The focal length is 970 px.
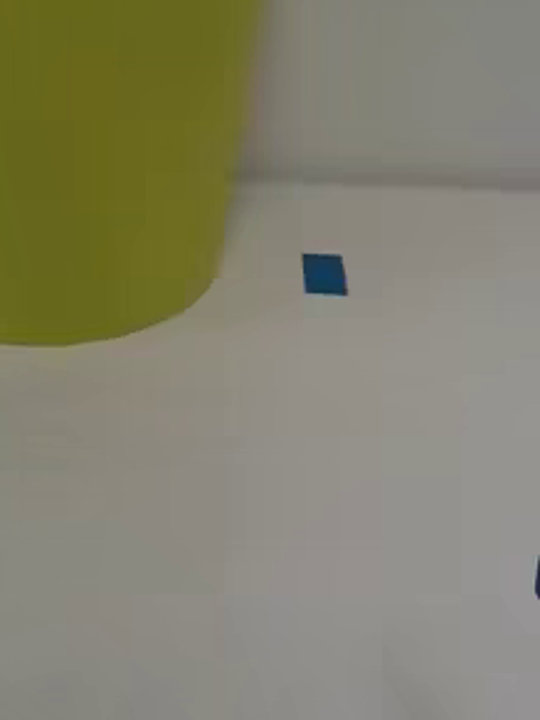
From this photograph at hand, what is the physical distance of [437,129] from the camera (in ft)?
1.66

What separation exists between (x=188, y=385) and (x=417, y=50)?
23.0cm

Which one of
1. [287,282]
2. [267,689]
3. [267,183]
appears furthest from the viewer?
[267,183]

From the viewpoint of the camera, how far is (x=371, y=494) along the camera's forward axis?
1.042ft

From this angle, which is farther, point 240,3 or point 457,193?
point 457,193

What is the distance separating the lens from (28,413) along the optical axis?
0.34 metres

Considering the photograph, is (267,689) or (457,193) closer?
(267,689)

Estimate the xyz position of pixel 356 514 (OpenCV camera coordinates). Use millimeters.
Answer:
(26, 47, 309)

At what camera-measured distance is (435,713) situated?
0.25 meters

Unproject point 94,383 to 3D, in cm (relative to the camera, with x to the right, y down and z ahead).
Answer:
(-6.5, 0.8, 35.4)

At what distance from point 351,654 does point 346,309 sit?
0.18m

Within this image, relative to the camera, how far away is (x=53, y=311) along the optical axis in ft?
1.19

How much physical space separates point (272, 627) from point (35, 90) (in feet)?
0.60

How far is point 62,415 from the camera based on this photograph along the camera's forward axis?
33.6cm

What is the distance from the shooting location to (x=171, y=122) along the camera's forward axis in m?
0.34

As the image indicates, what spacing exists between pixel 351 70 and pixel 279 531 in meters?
0.27

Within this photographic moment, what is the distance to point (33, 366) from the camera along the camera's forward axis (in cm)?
36.0

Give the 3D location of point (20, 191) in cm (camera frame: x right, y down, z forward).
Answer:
(-8.7, -5.9, 33.0)

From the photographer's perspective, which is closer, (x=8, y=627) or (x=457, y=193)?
(x=8, y=627)

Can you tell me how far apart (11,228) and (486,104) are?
274 millimetres

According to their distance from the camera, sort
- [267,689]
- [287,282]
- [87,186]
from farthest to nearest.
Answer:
[287,282] > [87,186] > [267,689]

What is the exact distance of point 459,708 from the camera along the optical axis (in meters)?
0.25

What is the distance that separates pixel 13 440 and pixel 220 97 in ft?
0.48
